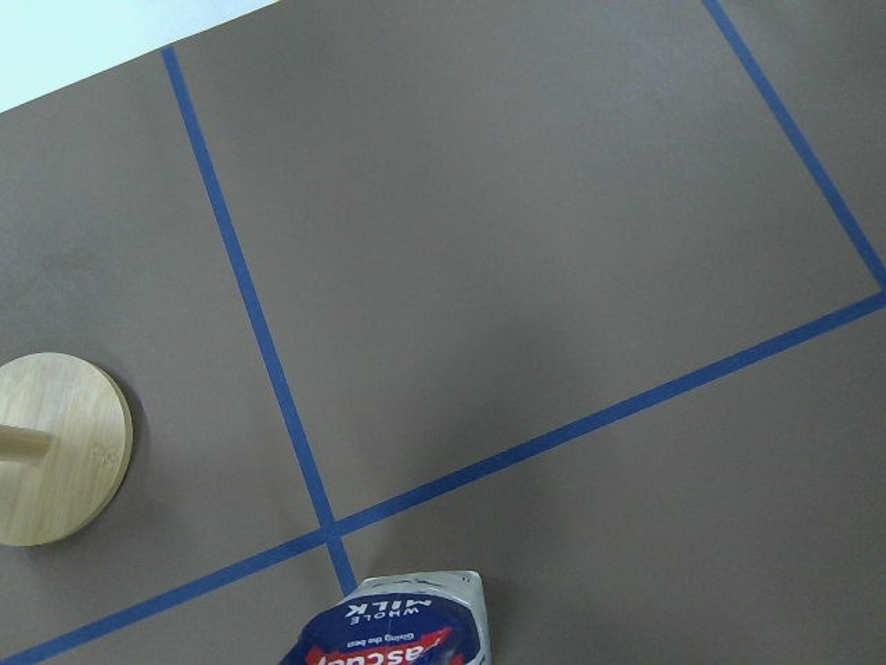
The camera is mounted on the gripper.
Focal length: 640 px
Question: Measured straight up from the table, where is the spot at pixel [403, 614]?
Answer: About 14.3 centimetres.

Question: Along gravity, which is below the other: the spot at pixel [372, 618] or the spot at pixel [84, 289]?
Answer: The spot at pixel [84, 289].

